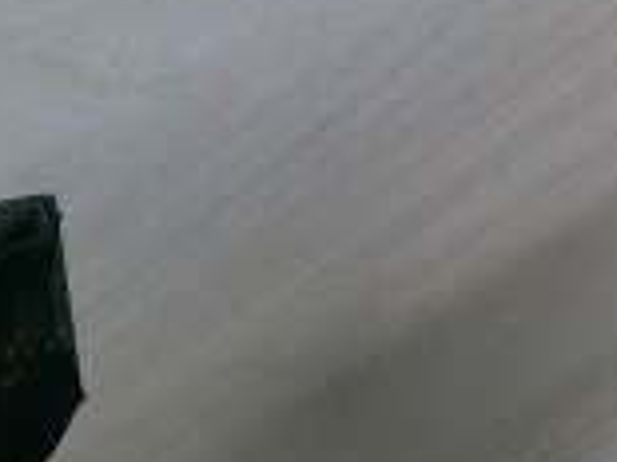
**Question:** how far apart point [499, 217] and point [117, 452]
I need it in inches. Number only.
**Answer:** 2.8

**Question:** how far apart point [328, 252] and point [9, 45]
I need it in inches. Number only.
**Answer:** 2.5

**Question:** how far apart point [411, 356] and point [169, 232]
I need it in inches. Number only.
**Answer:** 1.7

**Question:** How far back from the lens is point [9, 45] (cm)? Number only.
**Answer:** 15.0

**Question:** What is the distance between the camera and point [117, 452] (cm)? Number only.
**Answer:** 14.2

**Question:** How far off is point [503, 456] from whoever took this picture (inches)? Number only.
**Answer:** 5.3

